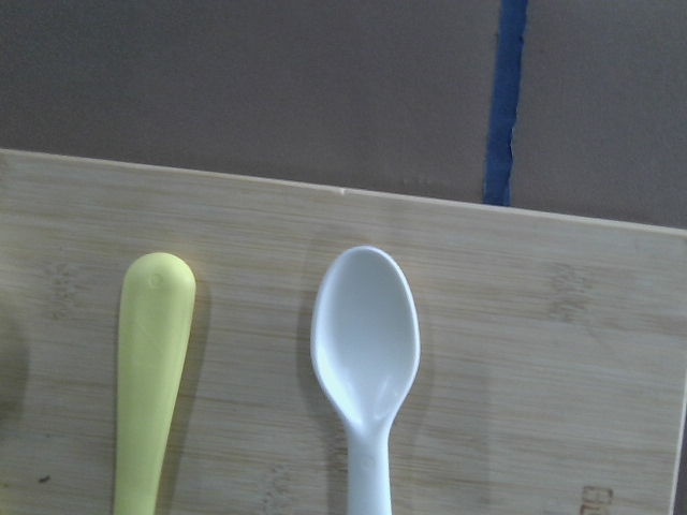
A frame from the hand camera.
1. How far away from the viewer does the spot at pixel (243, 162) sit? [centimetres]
About 17.4 cm
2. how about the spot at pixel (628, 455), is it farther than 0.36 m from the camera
No
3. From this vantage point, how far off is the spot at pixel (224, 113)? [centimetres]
About 17.4 cm
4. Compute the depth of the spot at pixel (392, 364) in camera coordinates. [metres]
About 0.157 m
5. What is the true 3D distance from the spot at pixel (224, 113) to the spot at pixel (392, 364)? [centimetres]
About 10.3 cm
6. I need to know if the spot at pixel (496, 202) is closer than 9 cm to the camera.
No
